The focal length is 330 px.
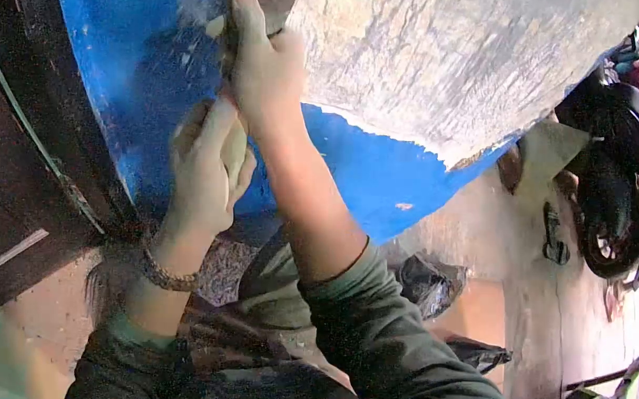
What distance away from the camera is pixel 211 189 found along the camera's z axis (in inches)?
9.55

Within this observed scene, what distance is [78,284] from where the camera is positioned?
632 millimetres

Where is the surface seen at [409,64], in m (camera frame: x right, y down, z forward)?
(0.097, -0.136, 0.308)

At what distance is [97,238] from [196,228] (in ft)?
1.913

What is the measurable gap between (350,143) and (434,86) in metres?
0.142

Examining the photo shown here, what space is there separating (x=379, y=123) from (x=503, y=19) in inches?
7.90

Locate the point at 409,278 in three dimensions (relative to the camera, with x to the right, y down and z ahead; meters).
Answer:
(0.244, 0.211, 0.830)

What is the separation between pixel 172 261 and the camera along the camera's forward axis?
0.795ft

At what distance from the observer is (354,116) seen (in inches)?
15.13

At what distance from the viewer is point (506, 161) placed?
1.218m

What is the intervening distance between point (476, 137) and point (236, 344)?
1.480ft

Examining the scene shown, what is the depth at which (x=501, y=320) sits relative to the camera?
40.77 inches

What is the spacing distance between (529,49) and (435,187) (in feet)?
0.960

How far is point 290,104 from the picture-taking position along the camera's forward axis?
9.19 inches

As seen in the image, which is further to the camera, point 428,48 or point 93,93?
point 93,93

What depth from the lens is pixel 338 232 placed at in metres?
0.288

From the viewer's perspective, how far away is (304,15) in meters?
0.264

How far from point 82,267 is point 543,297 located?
5.508ft

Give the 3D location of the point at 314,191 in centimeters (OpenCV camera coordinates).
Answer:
(-0.4, -0.7, 26.3)
